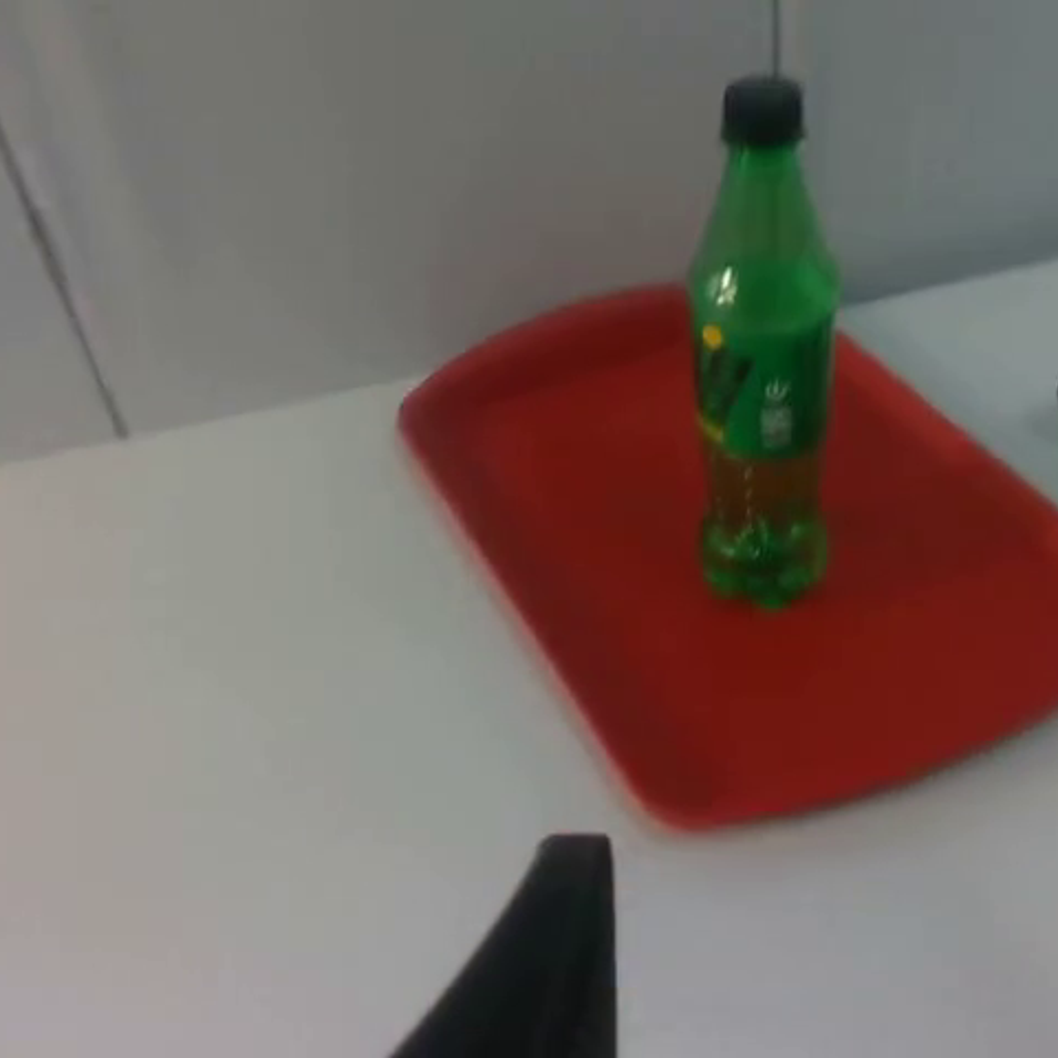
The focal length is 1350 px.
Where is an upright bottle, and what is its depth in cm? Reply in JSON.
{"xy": [763, 353], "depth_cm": 52.0}
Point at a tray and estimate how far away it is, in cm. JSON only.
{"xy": [907, 686], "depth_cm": 58.2}
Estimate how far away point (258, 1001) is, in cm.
48.4
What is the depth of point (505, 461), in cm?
72.1
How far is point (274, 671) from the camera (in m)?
0.610
